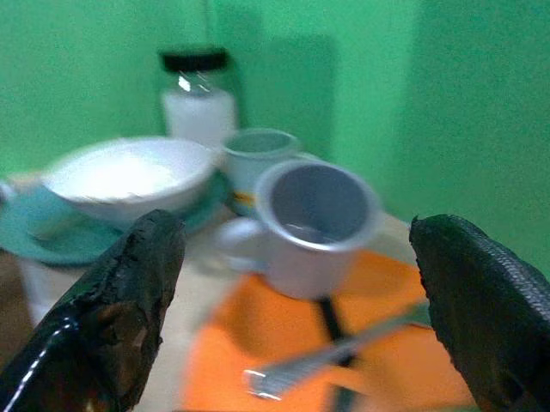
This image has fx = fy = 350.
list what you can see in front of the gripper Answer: Two mugs, a white bowl on a teal plate, a jar with a black lid, a fork and an orange sheet or mat, with a green wall behind.
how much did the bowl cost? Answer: Can't tell, a photo doesn't show what the bowl cost.
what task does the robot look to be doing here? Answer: probably handling or tidying tableware
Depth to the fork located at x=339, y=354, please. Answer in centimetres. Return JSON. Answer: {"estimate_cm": 23.0}
